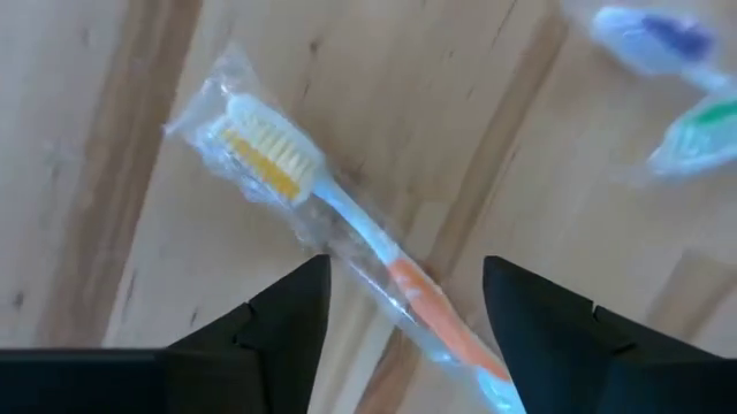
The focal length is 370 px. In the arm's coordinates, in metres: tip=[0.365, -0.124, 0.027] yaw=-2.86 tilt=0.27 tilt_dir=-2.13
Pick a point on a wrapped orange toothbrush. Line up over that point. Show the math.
Wrapped orange toothbrush: pixel (344, 235)
Where the gripper would land: (395, 263)
Gap right in the image ≈ -0.017 m
Gap up in the image ≈ 0.011 m
Image right, in the arm's axes = (cos(yaw), sin(yaw)) = (cos(-2.86), sin(-2.86)) = (-0.961, -0.278)
Image up, in the arm's axes = (-sin(yaw), cos(yaw)) = (0.278, -0.961)
Move = gap right · image right + gap up · image up = -0.017 · (-0.961, -0.278) + 0.011 · (0.278, -0.961) = (0.019, -0.006) m
Target = tip + move = (0.365, -0.124) + (0.019, -0.006) = (0.384, -0.130) m
Length of the move = √(0.019² + (-0.006)²) = 0.01992 m
Lined up before the move (within 0.02 m)? 0.01992 < 0.02, so yes
